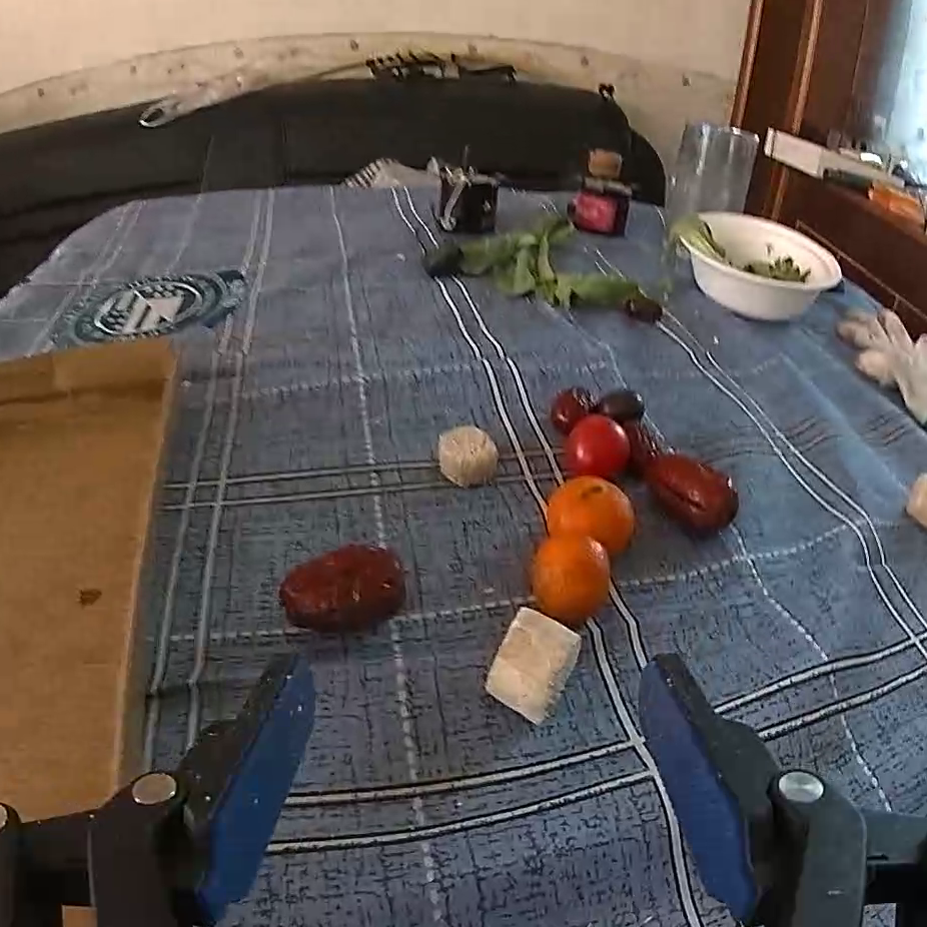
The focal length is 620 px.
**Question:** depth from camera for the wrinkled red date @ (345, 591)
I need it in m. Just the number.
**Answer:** 0.200

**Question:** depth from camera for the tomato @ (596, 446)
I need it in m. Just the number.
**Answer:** 0.276

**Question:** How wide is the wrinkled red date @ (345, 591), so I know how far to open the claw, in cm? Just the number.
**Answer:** 2.8

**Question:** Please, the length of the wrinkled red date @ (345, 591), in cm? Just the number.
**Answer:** 4.3

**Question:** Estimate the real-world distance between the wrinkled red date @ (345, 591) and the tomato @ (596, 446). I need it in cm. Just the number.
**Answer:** 13.6

